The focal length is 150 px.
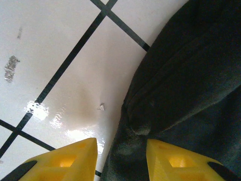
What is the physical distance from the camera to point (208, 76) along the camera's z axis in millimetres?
91

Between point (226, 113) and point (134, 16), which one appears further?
point (226, 113)

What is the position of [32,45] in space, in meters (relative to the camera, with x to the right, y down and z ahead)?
(-0.054, -0.028, 0.090)

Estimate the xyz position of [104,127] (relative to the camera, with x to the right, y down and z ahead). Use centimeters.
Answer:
(-1.2, 2.7, 11.2)

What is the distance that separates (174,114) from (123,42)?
0.056 metres

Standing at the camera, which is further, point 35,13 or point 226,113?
point 226,113

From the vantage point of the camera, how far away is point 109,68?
100mm

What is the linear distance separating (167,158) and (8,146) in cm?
10.9

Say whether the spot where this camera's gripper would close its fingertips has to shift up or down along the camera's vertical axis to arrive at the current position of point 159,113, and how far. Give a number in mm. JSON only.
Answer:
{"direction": "up", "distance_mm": 20}

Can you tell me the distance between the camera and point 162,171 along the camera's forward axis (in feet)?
0.200

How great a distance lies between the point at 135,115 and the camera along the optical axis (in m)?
0.097

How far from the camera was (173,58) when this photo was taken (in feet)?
0.301

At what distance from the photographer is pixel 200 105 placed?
0.093m

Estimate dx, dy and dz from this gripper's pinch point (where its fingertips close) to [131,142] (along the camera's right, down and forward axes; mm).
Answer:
(7, 1, 9)

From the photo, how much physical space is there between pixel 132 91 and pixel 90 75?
0.030 meters

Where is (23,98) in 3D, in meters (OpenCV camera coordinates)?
(-0.064, 0.005, 0.098)

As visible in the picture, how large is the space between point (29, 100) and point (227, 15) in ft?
0.441

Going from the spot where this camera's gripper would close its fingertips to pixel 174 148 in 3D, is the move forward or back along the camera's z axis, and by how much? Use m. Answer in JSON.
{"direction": "back", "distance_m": 0.018}

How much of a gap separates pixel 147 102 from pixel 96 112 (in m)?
0.038

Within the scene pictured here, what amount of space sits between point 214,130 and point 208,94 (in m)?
0.042

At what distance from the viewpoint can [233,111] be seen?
11.0 cm

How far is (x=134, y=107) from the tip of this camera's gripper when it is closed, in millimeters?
25

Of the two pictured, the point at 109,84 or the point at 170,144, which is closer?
the point at 170,144

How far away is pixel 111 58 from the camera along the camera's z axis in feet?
0.323

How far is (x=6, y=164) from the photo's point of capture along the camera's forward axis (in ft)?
0.361
